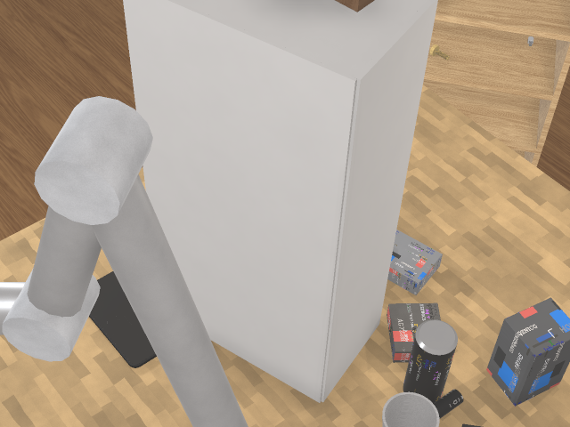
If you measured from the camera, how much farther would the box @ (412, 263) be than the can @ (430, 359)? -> The depth of the box @ (412, 263) exceeds that of the can @ (430, 359) by 0.7 ft.
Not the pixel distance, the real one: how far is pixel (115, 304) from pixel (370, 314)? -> The direct distance between pixel (115, 304) and pixel (370, 314) works out to 1.2 ft.
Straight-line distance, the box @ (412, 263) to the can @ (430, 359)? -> The can @ (430, 359) lies at a distance from the box @ (412, 263) of about 0.8 ft.
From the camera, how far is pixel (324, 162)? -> From the viewpoint of this photo, pixel (324, 162) is 3.0 ft away.
